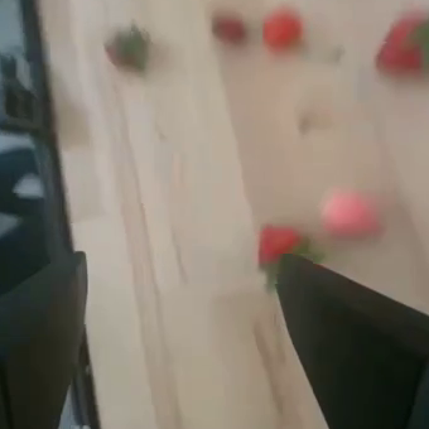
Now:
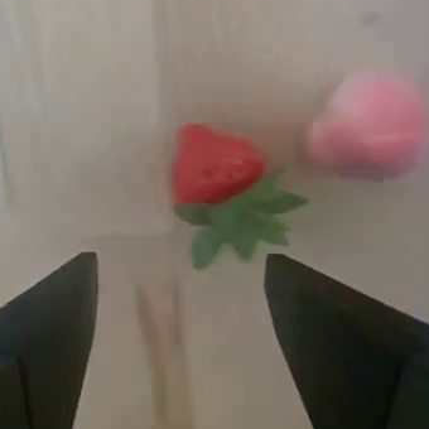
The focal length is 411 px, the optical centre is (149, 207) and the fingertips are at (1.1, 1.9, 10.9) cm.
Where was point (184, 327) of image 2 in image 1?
[285, 350]
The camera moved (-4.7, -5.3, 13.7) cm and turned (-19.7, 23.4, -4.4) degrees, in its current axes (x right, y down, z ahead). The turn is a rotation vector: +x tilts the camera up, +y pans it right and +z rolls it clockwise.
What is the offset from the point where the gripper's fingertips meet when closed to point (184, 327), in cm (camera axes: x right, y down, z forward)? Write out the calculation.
Same point in image 1: (285, 350)
Lens distortion: small
With the camera's turn undone = (285, 350) rotated by (19.7, -23.4, 4.4) degrees = (103, 202)
Disparity in y = 202 − 327 = -125 px
Pixels from centre = 202 − 207 = -5 px
Depth = (focal length × move down − pixels from centre × move ahead) ÷ disparity = (411 × (-5.3) − (-5) × 13.7) ÷ (-125) = (-2178.3 − (-68.5)) ÷ (-125) = -2109.8 ÷ (-125) = 16.9 cm
Right of the camera = (x − centre x) × depth ÷ focal length = (184 − 149) × 16.9 ÷ 411 = 1.4 cm
Down from the camera = (y − centre y) × depth ÷ focal length = (327 − 207) × 16.9 ÷ 411 = 4.9 cm
Offset = (right, down, depth) − fingertips = (1.4, 4.9, 16.9) − (1.1, 1.9, 10.9) = (0.3, 3.0, 6.0) cm
Between the fingers? no
